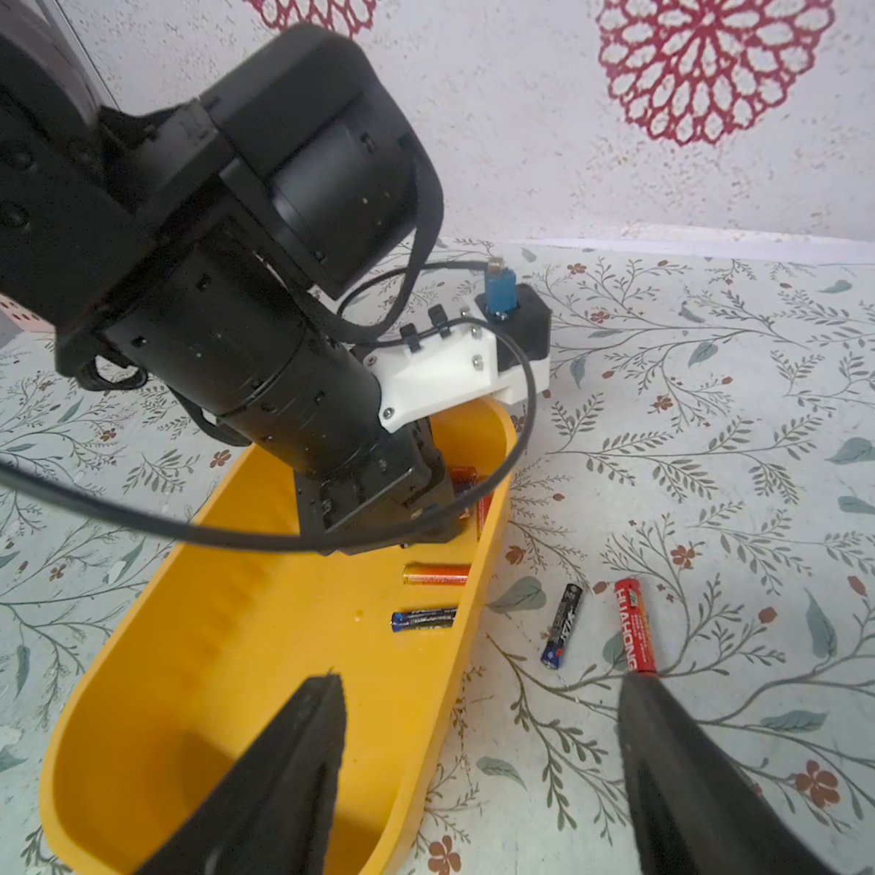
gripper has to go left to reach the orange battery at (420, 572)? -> Yes.
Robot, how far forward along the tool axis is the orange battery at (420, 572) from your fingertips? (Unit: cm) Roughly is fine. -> About 16cm.
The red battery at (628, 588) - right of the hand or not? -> Yes.
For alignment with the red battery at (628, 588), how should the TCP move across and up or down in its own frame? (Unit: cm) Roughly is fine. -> Right: 8cm; down: 10cm.
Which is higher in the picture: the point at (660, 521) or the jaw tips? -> The point at (660, 521).
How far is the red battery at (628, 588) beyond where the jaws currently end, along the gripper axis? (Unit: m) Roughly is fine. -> About 0.14m.
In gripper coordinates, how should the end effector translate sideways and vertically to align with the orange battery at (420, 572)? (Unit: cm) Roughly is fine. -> Left: 4cm; down: 11cm.
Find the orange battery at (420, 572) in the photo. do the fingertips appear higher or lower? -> Lower.
